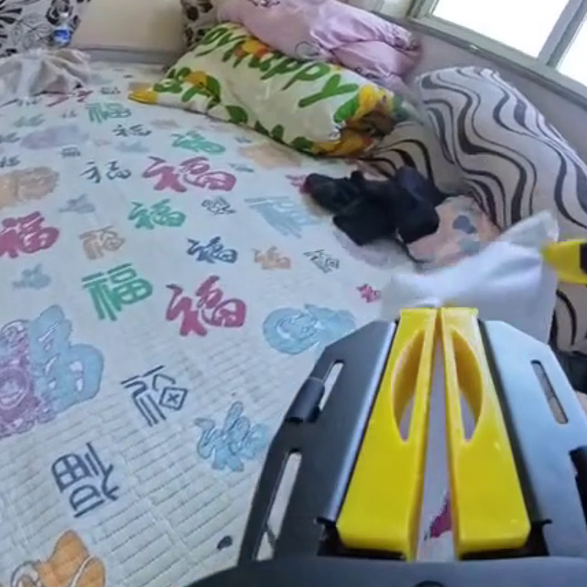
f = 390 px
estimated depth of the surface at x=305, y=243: 764 millimetres
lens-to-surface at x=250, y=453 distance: 405 millimetres
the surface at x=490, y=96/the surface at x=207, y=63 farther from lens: the surface at x=207, y=63
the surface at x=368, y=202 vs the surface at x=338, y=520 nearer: the surface at x=338, y=520
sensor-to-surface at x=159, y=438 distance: 400 millimetres
